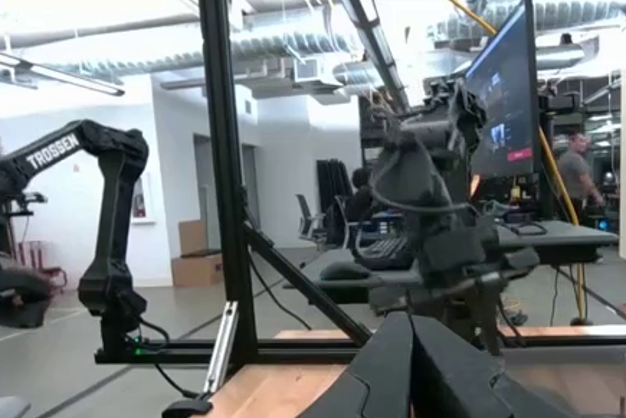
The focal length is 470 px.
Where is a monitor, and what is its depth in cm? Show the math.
Location: (502, 71)
Endpoints: (499, 29), (505, 174)
Size in the image = sqrt((505 - 499)^2 + (174 - 29)^2) = 145 px
Physical size ≈ 35.6 cm
Distance = focal length * physical size / size in the image = 470 * 35.6 / 145 = 115.4 cm
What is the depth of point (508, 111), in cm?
114.5
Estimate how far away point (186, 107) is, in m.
5.654
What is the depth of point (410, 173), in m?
0.447
